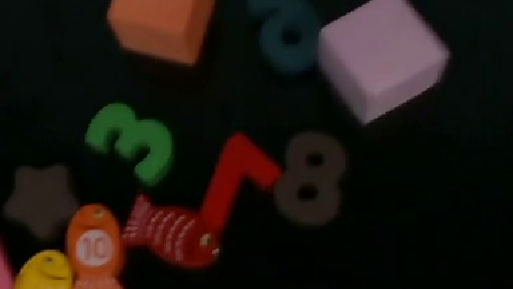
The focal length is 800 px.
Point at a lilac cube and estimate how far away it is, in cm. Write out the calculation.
Position in the image: (381, 54)
Endpoints: (333, 86), (427, 24)
Apparent size = √((427 - 333)² + (86 - 24)²) = 113 px
True size ≈ 4.8 cm
Depth = focal length · true size / apparent size = 800 · 4.8 / 113 = 34.0 cm
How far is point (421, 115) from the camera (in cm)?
37.3
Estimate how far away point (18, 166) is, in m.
0.391
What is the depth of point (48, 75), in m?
0.404
